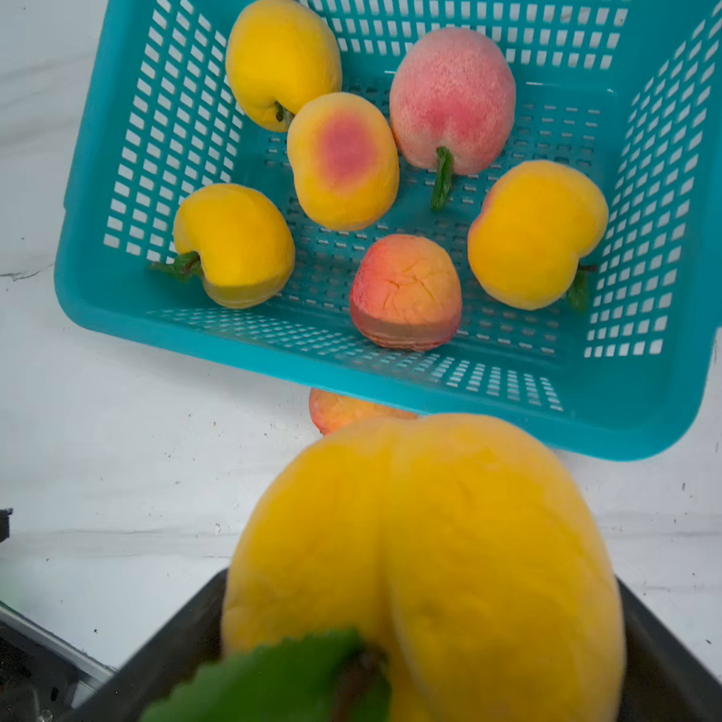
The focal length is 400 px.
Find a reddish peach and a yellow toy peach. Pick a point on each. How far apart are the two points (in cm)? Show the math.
Reddish peach: at (452, 91), depth ≈ 23.7 cm
Yellow toy peach: at (540, 224), depth ≈ 22.3 cm
Offset across the image ≈ 9.1 cm
Depth offset = 23.7 - 22.3 = 1.4 cm
Distance = √(offset across the image² + depth offset²) = √(9.1² + 1.4²) = 9.2 cm
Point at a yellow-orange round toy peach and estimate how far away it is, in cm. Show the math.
Location: (340, 141)
Opposite edges: (293, 173), (396, 149)
Apparent span = √((396 - 293)² + (173 - 149)²) = 106 px
Real span ≈ 6.7 cm
Depth = focal length × real span / apparent span = 400 × 6.7 / 106 = 25.3 cm
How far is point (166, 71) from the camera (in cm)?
27.2
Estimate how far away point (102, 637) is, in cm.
33.2
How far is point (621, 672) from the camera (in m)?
0.067
